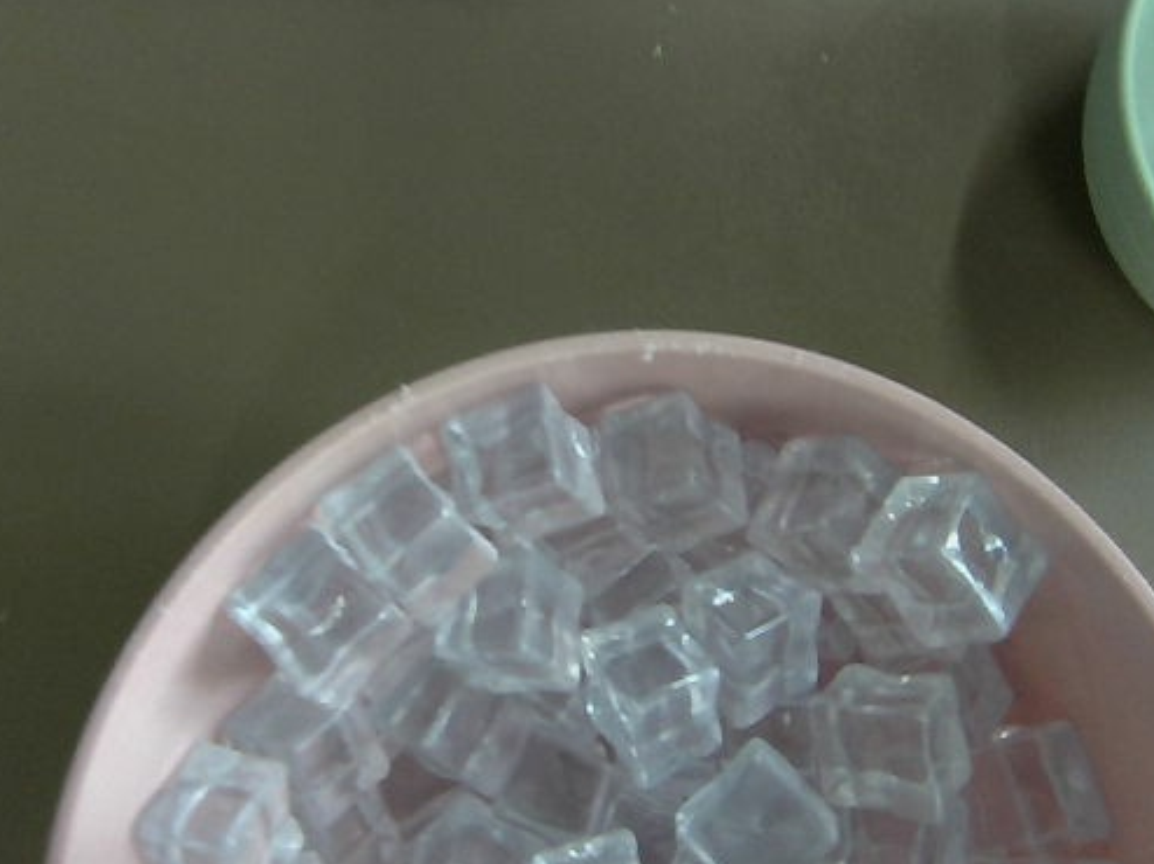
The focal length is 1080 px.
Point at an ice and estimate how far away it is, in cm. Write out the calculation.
Pixel: (522, 454)
Edge pixels: (453, 488), (592, 441)
Span in the image = √((592 - 453)² + (488 - 441)²) = 147 px
Actual span ≈ 2.8 cm
Depth = focal length · actual span / span in the image = 1080 · 2.8 / 147 = 20.6 cm
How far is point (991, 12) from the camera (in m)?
0.31
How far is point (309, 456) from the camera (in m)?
0.18
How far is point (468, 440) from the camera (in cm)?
19.8
